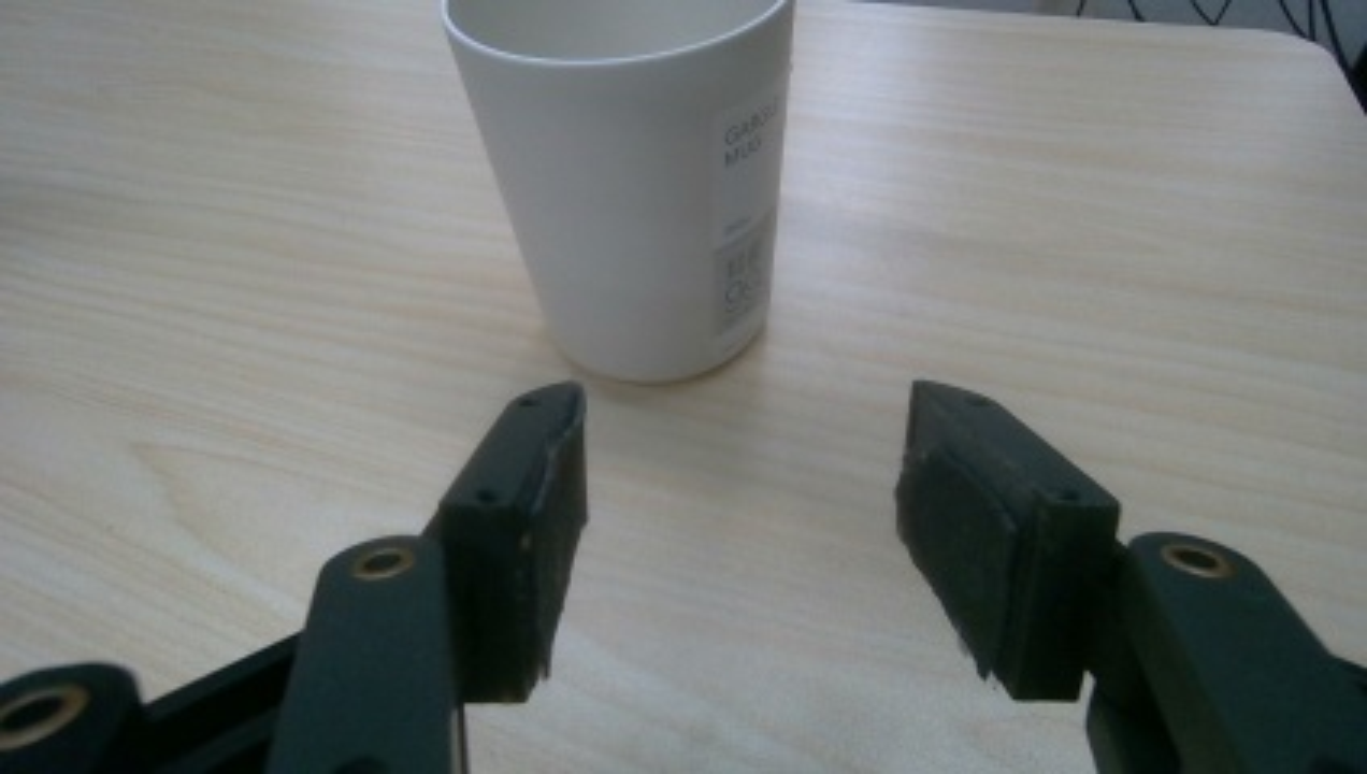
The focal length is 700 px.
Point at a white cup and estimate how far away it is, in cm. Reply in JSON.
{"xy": [630, 88], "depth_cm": 13.1}
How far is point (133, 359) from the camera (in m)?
0.225
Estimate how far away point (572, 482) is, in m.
0.090
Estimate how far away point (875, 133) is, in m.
0.284
